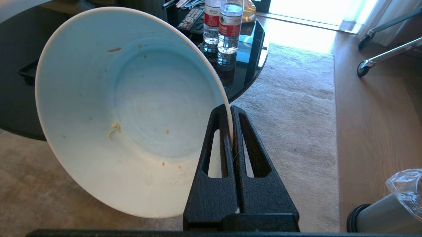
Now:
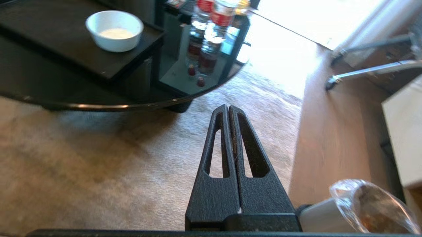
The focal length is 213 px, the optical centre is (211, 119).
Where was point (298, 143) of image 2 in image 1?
[339, 138]
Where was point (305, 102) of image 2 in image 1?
[338, 94]
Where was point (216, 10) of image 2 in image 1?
[223, 22]
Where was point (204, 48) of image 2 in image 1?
[219, 61]
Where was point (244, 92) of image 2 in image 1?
[269, 96]
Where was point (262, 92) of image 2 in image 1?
[289, 93]
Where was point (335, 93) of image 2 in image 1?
[370, 78]
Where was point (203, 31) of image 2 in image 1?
[215, 45]
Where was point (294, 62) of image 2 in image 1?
[317, 55]
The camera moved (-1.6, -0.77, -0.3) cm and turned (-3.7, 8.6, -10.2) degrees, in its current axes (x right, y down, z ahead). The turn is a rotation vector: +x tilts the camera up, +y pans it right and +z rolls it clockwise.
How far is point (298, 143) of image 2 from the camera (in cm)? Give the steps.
Match in image 1: (339, 138)
Lens distortion: small
Corrected for the turn = (339, 138) rotated by (3.7, -8.6, 10.2) degrees = (295, 141)
Disparity in x = 295 - 298 = -3 px, too small to triangulate
Depth by eye ≈ 111.8 cm
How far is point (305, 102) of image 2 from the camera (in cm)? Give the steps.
Match in image 1: (338, 94)
Lens distortion: small
Corrected for the turn = (338, 94) rotated by (3.7, -8.6, 10.2) degrees = (302, 101)
Disparity in x = 302 - 305 = -3 px, too small to triangulate
Depth by eye ≈ 133.7 cm
